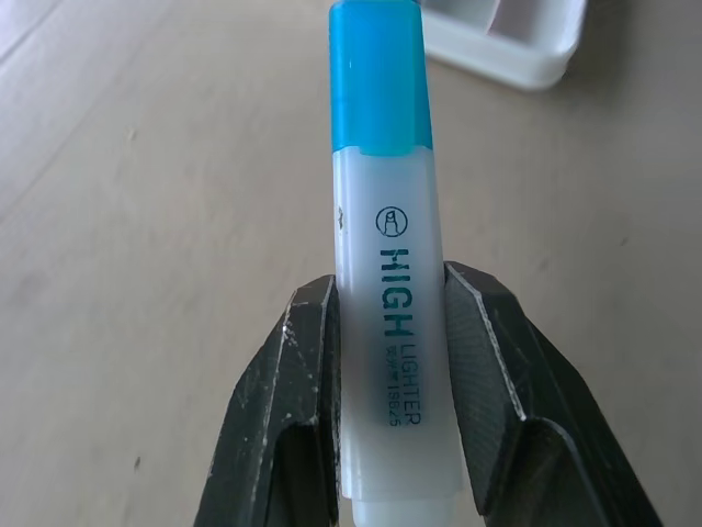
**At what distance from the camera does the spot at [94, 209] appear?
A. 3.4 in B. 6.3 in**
B. 6.3 in

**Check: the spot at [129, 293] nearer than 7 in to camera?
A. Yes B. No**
A. Yes

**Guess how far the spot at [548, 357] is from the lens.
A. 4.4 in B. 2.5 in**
B. 2.5 in

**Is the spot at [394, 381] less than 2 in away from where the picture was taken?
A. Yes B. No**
B. No

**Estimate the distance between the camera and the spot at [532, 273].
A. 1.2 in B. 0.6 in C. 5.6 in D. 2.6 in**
C. 5.6 in

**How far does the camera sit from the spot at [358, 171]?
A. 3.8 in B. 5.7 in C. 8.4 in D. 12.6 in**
A. 3.8 in

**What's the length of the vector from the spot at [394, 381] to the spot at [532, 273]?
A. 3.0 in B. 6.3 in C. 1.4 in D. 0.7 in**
A. 3.0 in

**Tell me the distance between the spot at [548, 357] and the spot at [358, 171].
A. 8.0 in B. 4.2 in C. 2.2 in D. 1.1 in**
C. 2.2 in

